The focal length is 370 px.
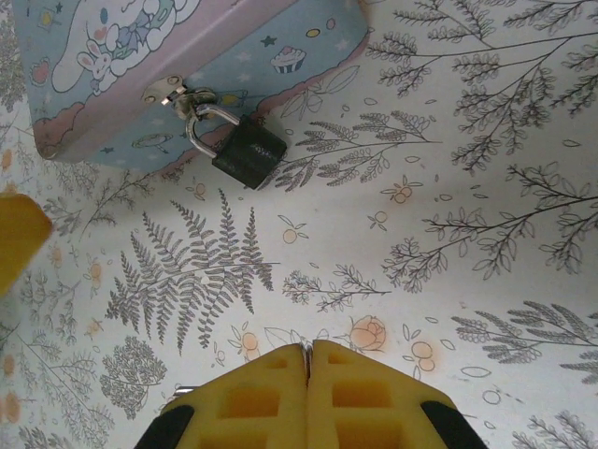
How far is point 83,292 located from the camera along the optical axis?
0.295 meters

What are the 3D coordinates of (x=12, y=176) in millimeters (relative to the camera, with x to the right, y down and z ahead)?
(-288, -48, 359)

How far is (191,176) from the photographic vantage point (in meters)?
0.240

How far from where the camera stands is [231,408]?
7.0 cm

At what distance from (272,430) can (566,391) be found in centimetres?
13.8

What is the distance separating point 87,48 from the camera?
175mm

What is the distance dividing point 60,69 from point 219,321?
162 mm

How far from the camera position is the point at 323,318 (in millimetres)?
190

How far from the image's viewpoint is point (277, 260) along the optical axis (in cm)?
20.5

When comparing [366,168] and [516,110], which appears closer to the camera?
[516,110]

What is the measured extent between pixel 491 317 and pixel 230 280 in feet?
0.463

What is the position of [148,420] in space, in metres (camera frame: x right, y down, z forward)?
(-0.107, 0.137, 0.252)

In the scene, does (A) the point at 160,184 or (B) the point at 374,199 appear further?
(A) the point at 160,184

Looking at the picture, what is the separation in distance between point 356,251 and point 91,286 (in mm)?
226

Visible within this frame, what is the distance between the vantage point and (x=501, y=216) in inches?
6.00

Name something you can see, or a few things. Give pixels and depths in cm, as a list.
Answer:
- padlock (248, 152): 19.0 cm
- worktop (486, 281): 15.4 cm
- hasp (173, 94): 16.7 cm
- pale blue cartoon tin (112, 56): 16.5 cm

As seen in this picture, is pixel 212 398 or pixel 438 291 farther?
pixel 438 291

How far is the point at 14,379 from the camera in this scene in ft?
1.127
